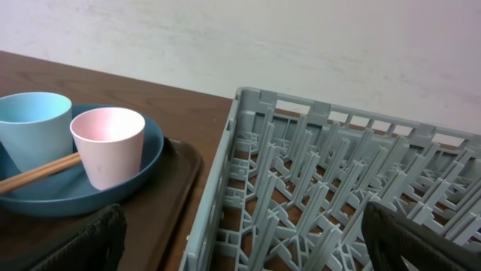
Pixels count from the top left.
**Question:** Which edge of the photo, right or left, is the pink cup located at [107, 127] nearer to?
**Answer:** Left

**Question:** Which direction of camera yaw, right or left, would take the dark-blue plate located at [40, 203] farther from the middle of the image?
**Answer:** Right

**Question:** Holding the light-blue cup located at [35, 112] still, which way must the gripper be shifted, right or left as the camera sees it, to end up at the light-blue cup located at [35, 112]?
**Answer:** Left

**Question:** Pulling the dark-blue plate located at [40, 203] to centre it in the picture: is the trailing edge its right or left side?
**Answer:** Left

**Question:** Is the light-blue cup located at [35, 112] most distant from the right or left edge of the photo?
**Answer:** Right

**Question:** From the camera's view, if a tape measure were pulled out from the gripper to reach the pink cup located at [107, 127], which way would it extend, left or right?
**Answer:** Left

